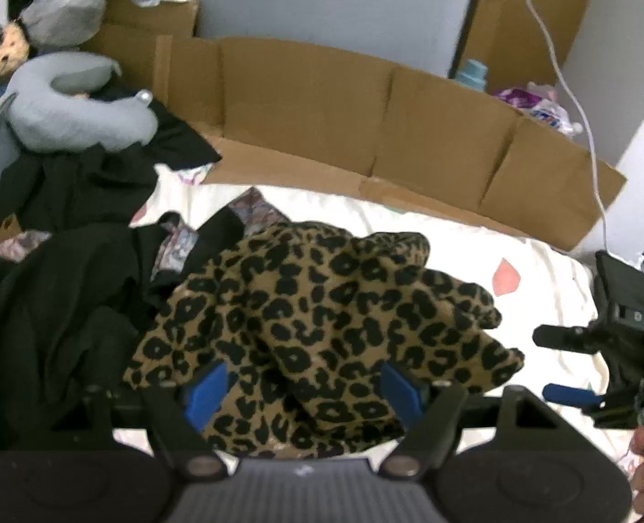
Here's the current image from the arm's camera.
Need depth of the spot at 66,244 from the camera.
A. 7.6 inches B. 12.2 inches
B.
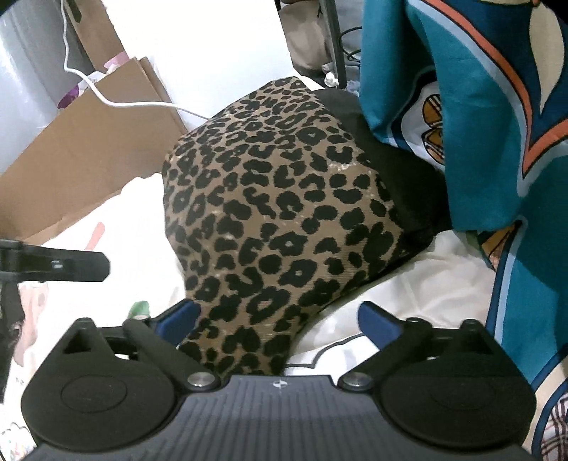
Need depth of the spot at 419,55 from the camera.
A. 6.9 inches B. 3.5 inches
A.
